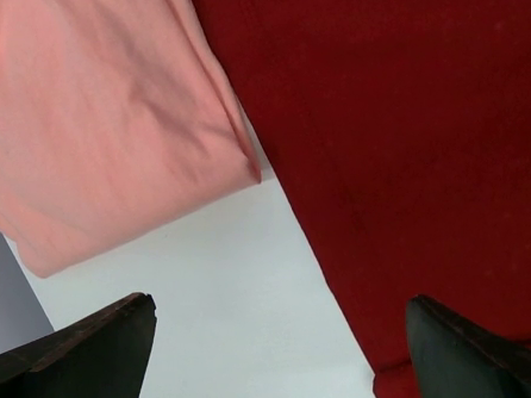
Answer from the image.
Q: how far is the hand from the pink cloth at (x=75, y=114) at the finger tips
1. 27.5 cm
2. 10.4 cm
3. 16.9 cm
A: 3
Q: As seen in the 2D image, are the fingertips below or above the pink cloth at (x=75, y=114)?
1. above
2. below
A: 2
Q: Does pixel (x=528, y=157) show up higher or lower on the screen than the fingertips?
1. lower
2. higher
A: 2
